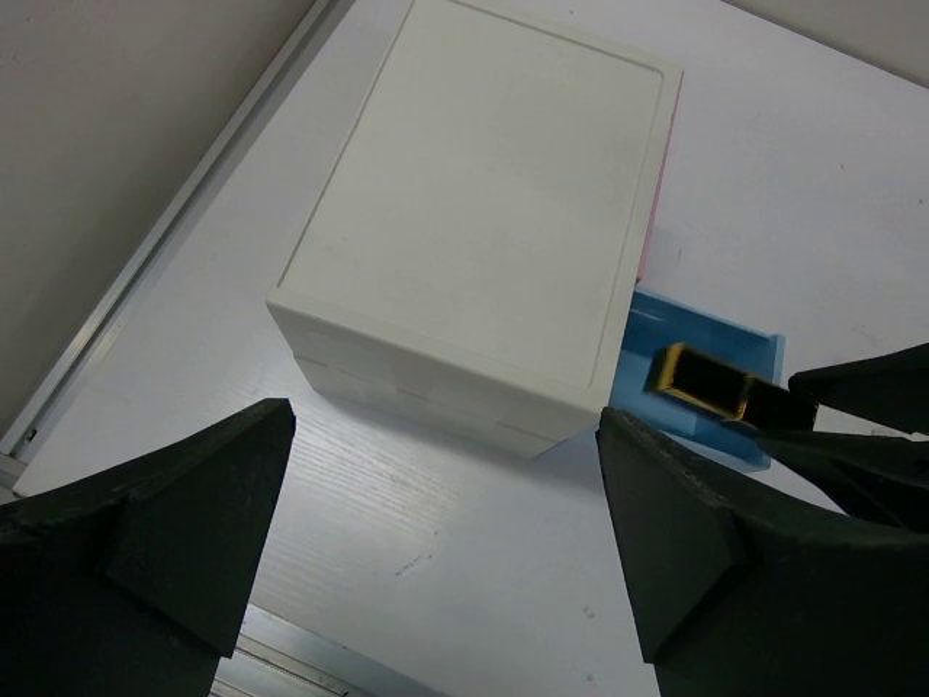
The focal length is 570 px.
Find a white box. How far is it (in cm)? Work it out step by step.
Location: (453, 294)
Opposite edges: (331, 174), (636, 269)
Size in pixels = √((636 − 331)² + (269 − 174)²) = 319 px
Real size ≈ 16.3 cm
Depth = focal length × real size / size in pixels = 570 × 16.3 / 319 = 29.1 cm
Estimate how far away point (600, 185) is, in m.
0.304
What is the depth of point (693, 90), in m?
0.549
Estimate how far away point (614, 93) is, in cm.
32.4
